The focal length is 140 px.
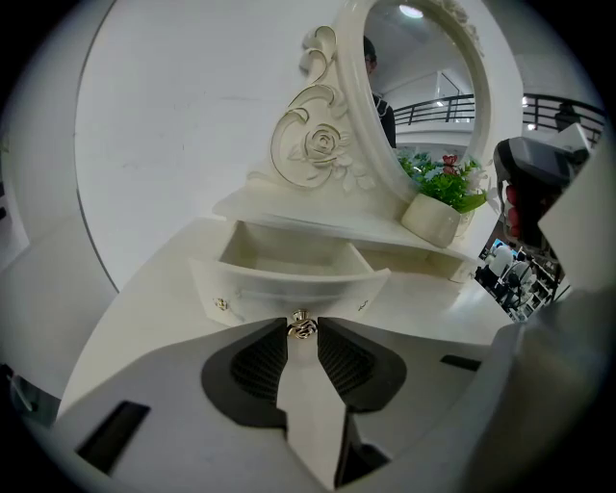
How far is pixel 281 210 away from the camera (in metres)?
0.164

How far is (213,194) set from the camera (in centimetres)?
26.2

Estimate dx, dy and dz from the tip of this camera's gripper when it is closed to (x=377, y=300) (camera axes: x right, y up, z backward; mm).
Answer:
(105, -32, -99)

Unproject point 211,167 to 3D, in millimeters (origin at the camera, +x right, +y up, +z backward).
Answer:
(-187, 158, -235)

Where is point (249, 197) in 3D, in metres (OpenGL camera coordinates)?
(-0.076, 0.066, -0.181)

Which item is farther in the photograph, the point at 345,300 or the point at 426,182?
the point at 426,182

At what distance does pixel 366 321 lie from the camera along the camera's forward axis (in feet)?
0.573

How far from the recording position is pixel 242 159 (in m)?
0.235

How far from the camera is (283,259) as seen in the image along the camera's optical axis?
205mm

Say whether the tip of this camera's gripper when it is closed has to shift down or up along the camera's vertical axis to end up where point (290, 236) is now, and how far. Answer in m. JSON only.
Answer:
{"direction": "up", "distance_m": 0.066}

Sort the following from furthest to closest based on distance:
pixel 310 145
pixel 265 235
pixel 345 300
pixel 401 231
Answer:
pixel 401 231
pixel 310 145
pixel 265 235
pixel 345 300

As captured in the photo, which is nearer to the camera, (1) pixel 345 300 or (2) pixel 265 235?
(1) pixel 345 300

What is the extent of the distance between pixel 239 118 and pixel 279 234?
0.233 meters

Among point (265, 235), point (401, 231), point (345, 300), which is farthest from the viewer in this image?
point (401, 231)

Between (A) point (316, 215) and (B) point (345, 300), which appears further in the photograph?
(A) point (316, 215)

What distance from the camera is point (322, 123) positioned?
0.194 metres

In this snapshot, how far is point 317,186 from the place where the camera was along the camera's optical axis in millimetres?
257

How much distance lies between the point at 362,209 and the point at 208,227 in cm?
32.8

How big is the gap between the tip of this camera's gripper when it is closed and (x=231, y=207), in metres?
0.132

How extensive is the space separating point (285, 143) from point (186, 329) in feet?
0.951

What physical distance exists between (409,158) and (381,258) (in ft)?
0.754

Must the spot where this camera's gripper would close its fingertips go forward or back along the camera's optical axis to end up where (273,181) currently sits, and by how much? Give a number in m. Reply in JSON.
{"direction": "forward", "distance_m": 0.131}

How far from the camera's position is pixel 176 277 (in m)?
0.158

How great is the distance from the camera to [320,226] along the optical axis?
6.10 inches

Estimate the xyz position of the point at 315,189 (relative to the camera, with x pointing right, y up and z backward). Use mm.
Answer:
(16, 108, -260)

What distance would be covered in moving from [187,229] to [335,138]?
0.327 m

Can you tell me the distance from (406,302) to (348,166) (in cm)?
26.9
